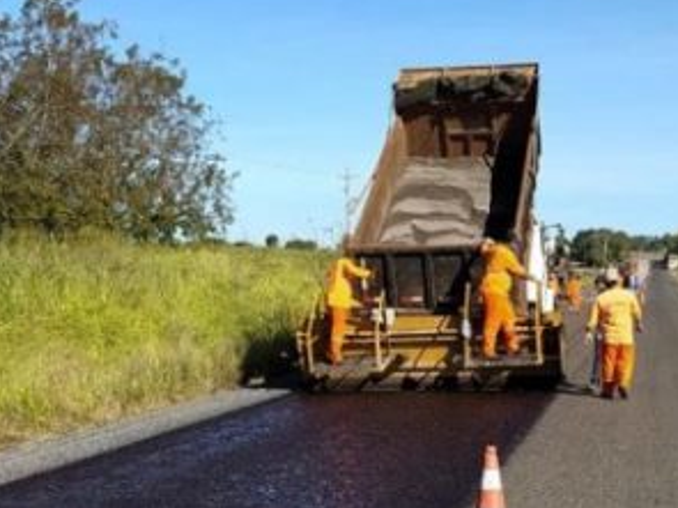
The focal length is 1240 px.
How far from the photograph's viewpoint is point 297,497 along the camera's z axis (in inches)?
281

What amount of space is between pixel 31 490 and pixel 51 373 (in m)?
5.01

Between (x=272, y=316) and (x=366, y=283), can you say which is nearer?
(x=366, y=283)

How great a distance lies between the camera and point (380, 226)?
14.4 metres

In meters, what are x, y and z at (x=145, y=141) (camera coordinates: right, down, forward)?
(-4.92, -2.88, 32.29)

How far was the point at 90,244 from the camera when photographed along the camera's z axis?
24.7 meters

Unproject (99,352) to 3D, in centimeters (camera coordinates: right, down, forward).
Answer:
(-284, 118, 1506)

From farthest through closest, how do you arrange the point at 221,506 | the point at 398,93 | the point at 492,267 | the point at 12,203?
the point at 12,203
the point at 398,93
the point at 492,267
the point at 221,506

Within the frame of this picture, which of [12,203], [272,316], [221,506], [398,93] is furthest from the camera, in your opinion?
[12,203]

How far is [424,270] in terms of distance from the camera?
523 inches

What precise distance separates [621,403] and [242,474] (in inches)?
211

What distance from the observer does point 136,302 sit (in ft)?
62.0

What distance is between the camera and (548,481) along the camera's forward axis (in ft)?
24.7

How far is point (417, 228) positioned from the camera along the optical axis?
47.8ft

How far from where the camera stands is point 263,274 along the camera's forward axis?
2665cm

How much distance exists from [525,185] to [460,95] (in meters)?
1.71

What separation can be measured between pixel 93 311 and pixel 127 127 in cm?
1510

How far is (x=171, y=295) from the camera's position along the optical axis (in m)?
20.1

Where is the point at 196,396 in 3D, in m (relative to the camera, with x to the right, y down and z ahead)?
(-1.48, 1.49, 13.07)

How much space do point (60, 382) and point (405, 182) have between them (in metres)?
5.21

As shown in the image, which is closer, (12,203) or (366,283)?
(366,283)

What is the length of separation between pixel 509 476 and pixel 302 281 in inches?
768

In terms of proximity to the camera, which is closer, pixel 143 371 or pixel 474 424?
pixel 474 424
